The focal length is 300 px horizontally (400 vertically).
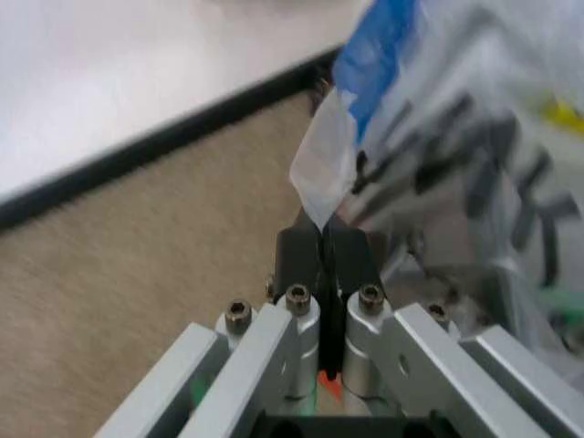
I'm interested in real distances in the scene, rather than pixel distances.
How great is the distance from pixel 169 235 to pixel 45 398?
211mm

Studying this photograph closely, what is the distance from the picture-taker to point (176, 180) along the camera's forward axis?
47.1 centimetres

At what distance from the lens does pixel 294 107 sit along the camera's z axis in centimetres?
53.2

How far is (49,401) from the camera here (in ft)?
1.214

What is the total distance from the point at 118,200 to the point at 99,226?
3.9 cm

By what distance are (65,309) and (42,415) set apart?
3.83 inches

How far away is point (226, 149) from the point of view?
495 mm

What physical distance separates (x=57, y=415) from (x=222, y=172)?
323 millimetres

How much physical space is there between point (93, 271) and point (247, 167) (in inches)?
9.96

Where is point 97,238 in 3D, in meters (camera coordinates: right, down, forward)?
(-0.285, 0.021, 0.434)

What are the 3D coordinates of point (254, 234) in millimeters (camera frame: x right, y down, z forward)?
(-56, 18, 459)

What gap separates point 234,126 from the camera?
1.669 ft

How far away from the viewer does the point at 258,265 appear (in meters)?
0.447

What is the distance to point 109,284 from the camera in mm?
418

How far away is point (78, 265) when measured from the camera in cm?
42.0

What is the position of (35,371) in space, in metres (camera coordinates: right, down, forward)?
(-0.329, 0.147, 0.378)

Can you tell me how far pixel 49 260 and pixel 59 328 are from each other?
7.8 cm

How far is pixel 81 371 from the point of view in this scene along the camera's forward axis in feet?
1.257
